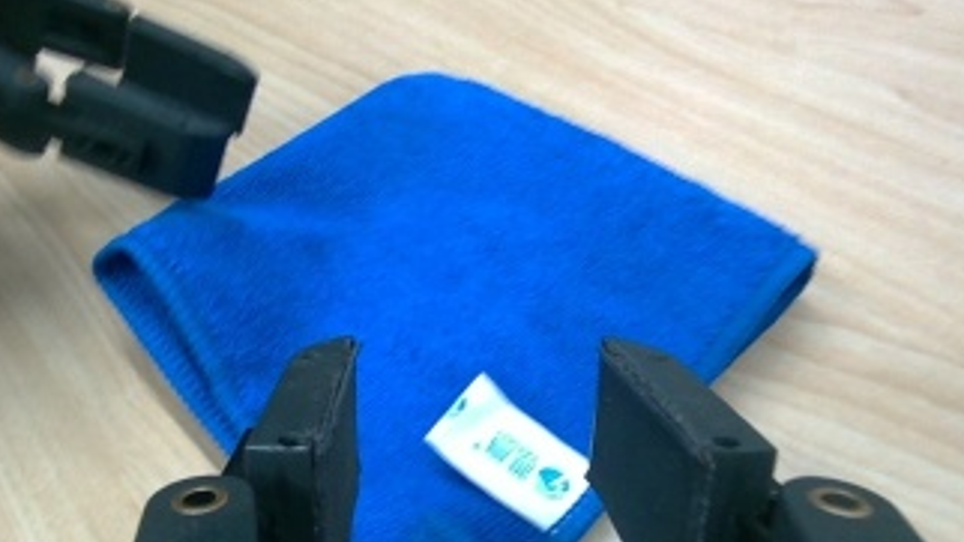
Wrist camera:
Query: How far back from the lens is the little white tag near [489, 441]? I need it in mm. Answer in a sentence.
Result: The little white tag near [489, 441] appears at a camera distance of 147 mm.
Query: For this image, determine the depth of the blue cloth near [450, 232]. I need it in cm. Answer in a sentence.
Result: The blue cloth near [450, 232] sits 20.0 cm from the camera.
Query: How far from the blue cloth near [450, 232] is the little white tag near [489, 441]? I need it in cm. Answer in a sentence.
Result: The estimated distance from the blue cloth near [450, 232] to the little white tag near [489, 441] is 7.8 cm.
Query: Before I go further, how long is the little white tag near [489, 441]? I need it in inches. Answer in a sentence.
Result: Physically, the little white tag near [489, 441] is about 1.3 in in length.
